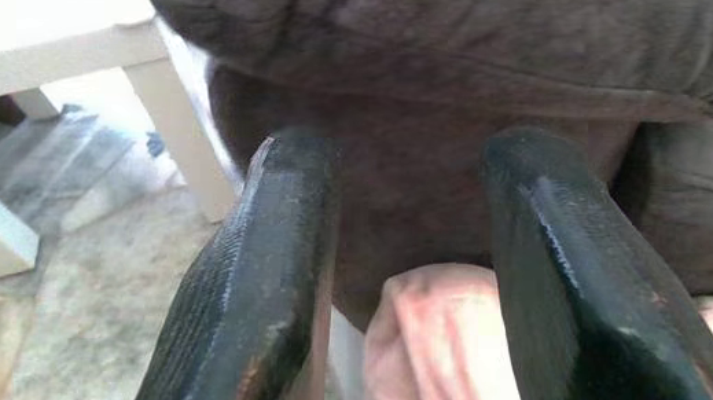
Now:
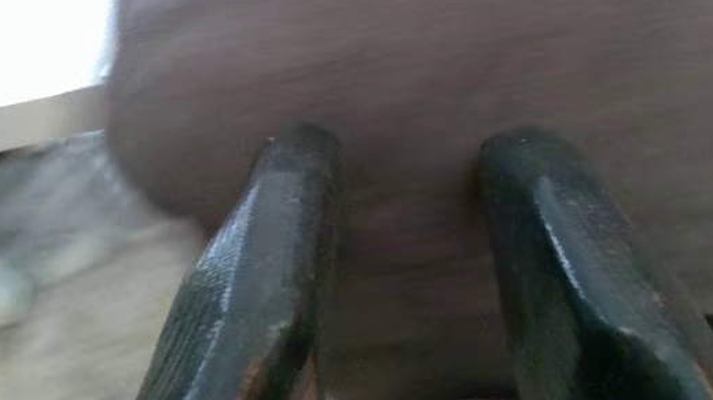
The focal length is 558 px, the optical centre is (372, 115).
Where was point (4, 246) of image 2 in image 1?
[19, 201]
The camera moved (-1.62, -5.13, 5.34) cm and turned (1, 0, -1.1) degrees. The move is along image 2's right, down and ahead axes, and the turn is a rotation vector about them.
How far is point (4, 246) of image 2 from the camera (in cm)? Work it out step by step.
Match in image 1: (19, 201)
Lens distortion: small
With the camera's turn undone = (19, 201) rotated by (-1, 0, 1.1) degrees = (16, 204)
Disparity in y = 204 - 246 = -42 px
Pixels from centre = 204 - 115 = 89 px
Depth = (focal length * move down - pixels from centre * move ahead) / disparity = (558 * (-5.13) - 89 * 5.34) / (-42) = (-2862.54 - 475.26) / (-42) = -3337.8 / (-42) = 79.5 cm
